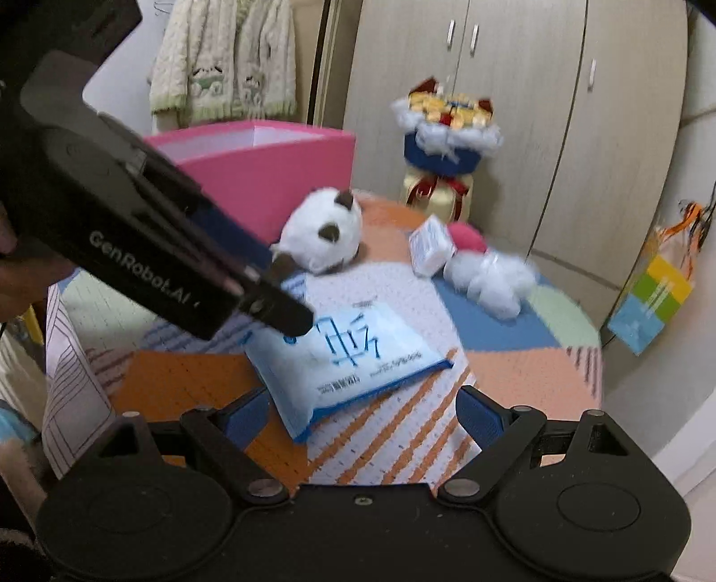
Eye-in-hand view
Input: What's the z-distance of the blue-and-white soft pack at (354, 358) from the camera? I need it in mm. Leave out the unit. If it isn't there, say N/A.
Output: 200
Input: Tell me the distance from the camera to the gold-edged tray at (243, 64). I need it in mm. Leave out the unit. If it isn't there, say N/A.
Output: N/A
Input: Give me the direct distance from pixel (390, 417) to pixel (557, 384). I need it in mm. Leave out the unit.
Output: 152
